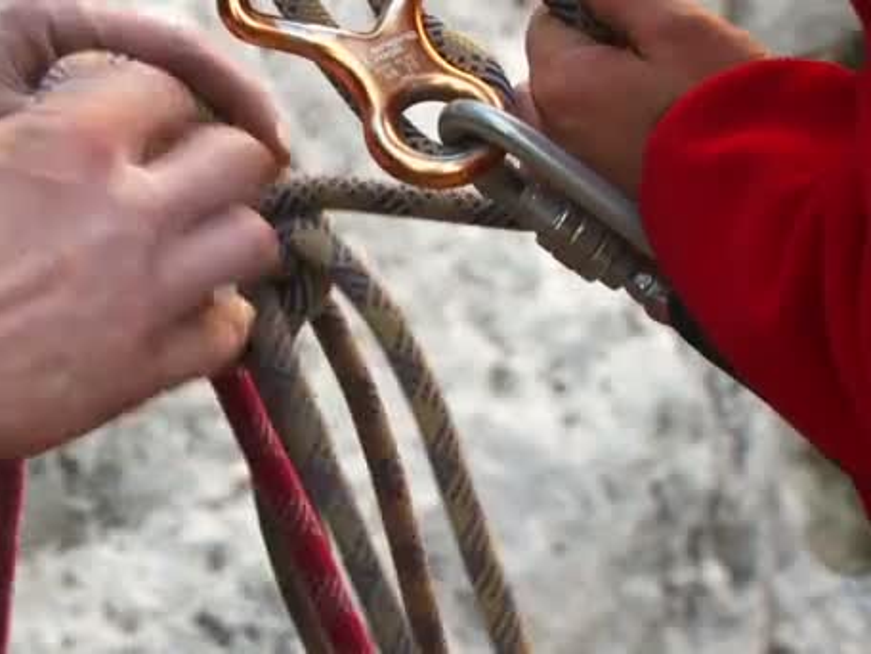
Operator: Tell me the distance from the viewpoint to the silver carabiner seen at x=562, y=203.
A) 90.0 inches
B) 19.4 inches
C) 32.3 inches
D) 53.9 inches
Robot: C
